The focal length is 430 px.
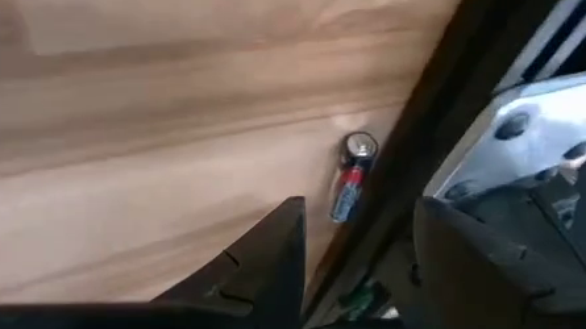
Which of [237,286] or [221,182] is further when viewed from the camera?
[221,182]

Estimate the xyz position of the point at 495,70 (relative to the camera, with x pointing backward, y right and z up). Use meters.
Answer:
(-0.097, 0.048, 0.022)

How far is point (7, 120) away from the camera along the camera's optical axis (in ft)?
0.273

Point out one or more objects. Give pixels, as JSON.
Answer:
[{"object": "stray battery", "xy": [346, 186]}]

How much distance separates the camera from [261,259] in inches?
2.85

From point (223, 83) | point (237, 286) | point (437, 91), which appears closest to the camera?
point (237, 286)

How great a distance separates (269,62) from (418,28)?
0.038m

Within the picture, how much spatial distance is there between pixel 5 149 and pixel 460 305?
95 millimetres

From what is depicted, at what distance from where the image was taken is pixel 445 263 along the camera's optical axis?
0.084m

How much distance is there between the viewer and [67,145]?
0.097 meters

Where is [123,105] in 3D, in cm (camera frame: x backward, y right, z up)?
(-9.1, -3.5, 1.2)

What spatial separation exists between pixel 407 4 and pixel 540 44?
3.1 cm

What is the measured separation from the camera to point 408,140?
132mm

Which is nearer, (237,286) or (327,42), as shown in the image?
(237,286)

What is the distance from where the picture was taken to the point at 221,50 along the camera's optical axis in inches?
3.47

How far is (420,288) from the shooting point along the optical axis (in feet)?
0.448

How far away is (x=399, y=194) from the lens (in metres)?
0.143

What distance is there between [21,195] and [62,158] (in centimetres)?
1.5
